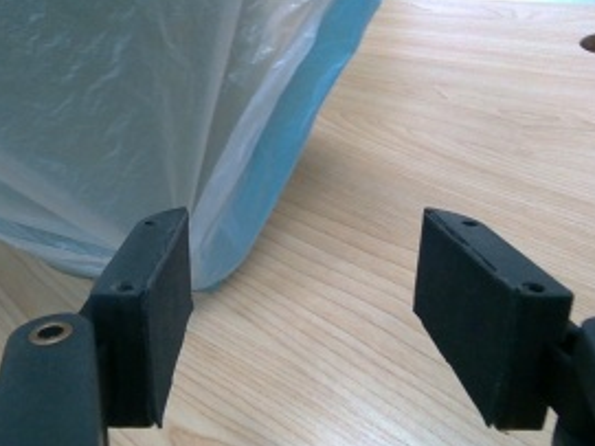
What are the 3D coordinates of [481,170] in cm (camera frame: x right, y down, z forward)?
(10.3, -3.0, 27.6)

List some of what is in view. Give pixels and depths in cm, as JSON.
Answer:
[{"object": "bag", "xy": [71, 75], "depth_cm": 14.5}, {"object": "bin", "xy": [293, 132], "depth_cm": 21.1}]

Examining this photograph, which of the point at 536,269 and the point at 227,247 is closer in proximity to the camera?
the point at 536,269

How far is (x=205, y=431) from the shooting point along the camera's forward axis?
176mm

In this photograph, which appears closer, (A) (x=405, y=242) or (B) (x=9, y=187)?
(B) (x=9, y=187)

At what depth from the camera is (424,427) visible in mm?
169

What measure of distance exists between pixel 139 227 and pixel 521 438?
0.144 metres

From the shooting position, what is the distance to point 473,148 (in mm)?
295

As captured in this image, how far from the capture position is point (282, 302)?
0.220 meters

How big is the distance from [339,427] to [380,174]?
0.156m

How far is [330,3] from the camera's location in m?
0.208

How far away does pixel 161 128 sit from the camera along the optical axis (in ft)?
0.534

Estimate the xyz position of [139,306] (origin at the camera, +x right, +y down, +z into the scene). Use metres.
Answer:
(-0.023, 0.012, 0.069)

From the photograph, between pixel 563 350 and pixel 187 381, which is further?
pixel 187 381

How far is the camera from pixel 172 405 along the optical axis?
185mm

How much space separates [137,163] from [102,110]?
2.2 centimetres

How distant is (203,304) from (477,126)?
0.682 ft

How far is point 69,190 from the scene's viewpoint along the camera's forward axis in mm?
165
